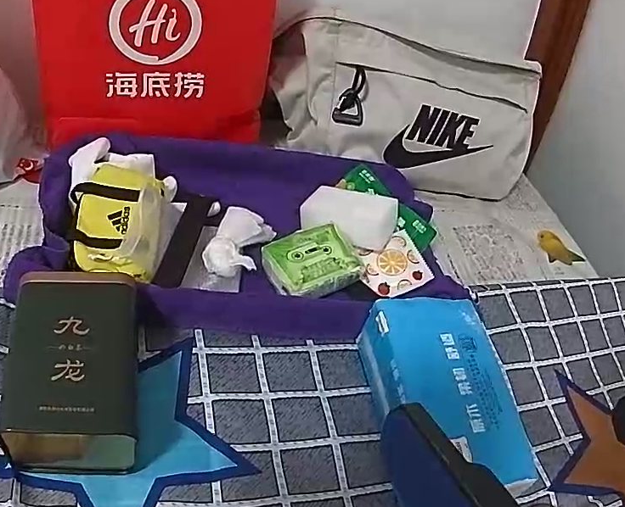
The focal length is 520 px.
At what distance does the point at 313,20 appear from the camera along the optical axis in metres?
0.522

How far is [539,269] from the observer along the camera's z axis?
55.9 centimetres

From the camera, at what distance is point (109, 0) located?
15.79 inches

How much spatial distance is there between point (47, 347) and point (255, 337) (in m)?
0.165

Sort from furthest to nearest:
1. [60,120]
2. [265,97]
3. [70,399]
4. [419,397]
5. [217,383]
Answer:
1. [265,97]
2. [60,120]
3. [217,383]
4. [419,397]
5. [70,399]

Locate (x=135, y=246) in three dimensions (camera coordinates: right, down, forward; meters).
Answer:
(-0.131, -0.005, 0.372)

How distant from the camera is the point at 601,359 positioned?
0.477 metres

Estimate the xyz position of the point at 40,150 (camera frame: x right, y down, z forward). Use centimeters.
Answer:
(-28.3, -11.2, 49.0)

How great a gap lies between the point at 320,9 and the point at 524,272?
0.353 m

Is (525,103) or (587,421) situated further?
(525,103)

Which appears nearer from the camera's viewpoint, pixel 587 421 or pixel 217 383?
pixel 217 383

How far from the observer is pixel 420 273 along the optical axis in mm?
456

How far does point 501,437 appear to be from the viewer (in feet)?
1.030

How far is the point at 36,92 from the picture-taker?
510 mm

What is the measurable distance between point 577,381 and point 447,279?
17.4 cm

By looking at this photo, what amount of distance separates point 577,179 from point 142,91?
66.3cm

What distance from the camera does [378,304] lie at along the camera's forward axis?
38.0cm
